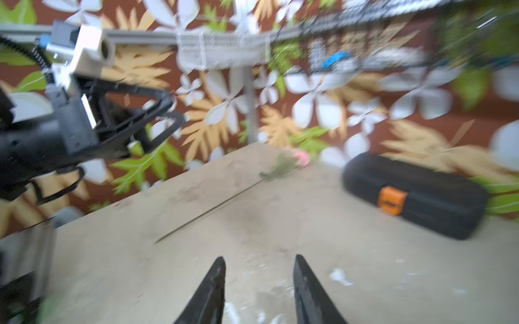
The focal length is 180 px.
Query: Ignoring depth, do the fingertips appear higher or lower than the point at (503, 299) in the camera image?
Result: higher
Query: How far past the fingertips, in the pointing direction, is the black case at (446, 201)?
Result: 20.1 cm
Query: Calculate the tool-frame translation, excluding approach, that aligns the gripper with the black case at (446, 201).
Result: right: 33.4 cm, down: 11.7 cm
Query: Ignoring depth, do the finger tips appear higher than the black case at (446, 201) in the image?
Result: no
